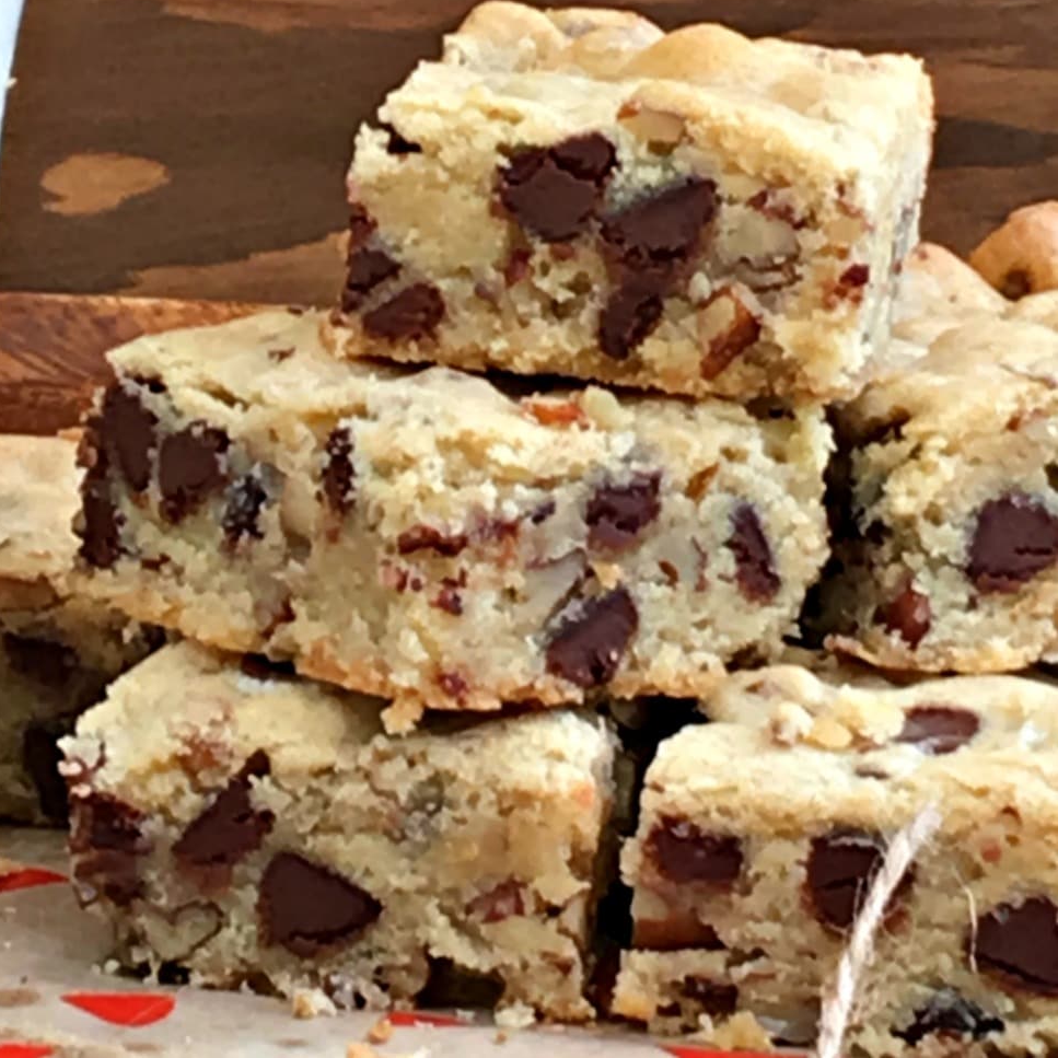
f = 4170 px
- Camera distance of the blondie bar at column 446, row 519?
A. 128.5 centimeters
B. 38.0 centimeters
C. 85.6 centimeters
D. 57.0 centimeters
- B
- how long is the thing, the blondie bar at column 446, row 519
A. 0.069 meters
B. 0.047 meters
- A
